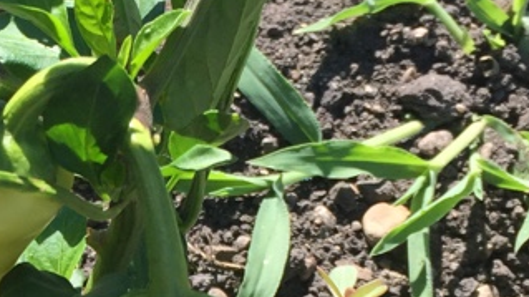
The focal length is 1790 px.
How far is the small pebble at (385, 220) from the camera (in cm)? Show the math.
Edges: (364, 234), (406, 206)
Actual span: about 2.2 cm
Apparent span = sqrt((406 - 364)^2 + (234 - 206)^2) = 50 px
Depth = focal length * actual span / apparent span = 1790 * 2.2 / 50 = 78.8 cm
